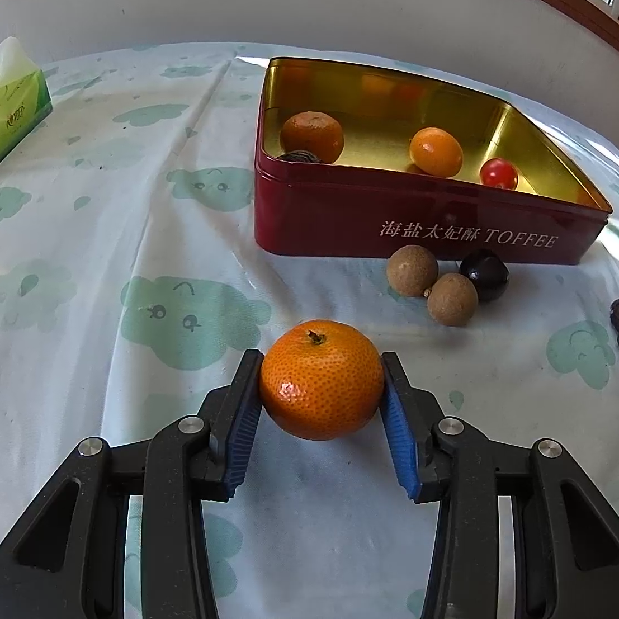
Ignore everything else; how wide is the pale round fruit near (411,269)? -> Roughly 22 mm.
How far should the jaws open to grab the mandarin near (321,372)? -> Roughly 37 mm.
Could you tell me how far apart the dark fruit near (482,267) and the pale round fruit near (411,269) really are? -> Roughly 40 mm.
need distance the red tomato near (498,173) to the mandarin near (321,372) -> Roughly 206 mm.
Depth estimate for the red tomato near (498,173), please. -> Roughly 218 mm.
